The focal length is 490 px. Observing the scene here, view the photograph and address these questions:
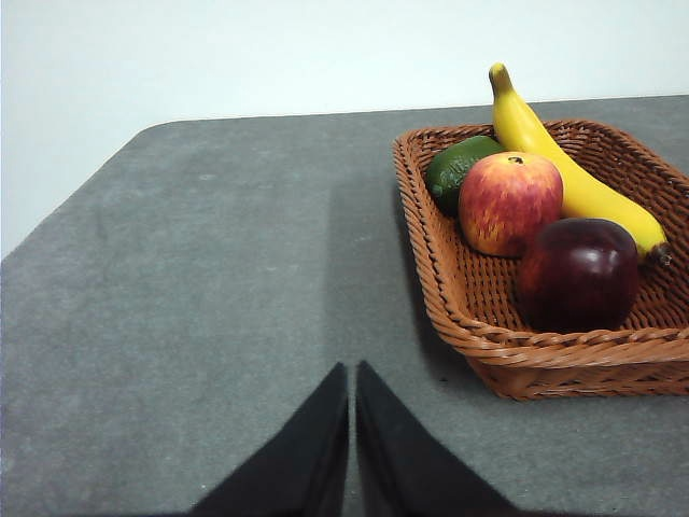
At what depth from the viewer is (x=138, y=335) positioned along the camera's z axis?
315mm

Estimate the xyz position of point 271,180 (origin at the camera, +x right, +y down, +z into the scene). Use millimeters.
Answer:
(-86, -84, 517)

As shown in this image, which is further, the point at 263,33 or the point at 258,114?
the point at 258,114

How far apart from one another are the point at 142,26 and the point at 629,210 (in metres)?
0.611

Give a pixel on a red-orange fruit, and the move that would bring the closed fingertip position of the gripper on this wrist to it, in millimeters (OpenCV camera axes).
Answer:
[508,200], offset (100, -68, 194)

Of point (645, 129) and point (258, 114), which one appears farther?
point (258, 114)

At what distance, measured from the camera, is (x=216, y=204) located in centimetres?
47.4

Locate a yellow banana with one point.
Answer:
[560,162]

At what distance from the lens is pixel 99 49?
2.117 feet

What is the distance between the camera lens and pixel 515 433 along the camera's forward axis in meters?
0.242

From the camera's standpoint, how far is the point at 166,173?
541 mm

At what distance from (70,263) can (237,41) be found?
1.295 feet

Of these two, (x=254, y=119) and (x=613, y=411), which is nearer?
(x=613, y=411)

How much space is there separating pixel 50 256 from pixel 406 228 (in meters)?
0.294

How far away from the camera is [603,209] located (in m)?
0.331

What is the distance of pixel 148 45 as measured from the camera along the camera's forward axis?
2.121 feet

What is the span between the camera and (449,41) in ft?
2.169

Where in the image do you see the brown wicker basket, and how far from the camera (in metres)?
(506,345), 0.210 metres

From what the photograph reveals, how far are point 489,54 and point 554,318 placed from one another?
518 mm

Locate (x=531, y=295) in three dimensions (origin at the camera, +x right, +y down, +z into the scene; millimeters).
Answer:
(101, 21, 277)

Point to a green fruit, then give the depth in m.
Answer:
(458, 166), 0.381 m

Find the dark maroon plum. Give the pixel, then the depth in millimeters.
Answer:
[578,275], 252 millimeters
